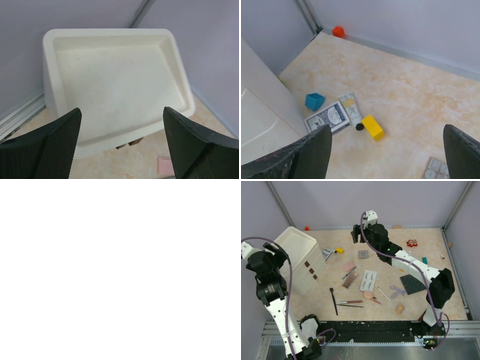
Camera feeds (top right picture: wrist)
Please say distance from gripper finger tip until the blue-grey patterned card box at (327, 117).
Approx. 392 millimeters.
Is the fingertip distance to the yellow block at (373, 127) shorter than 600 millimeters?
Yes.
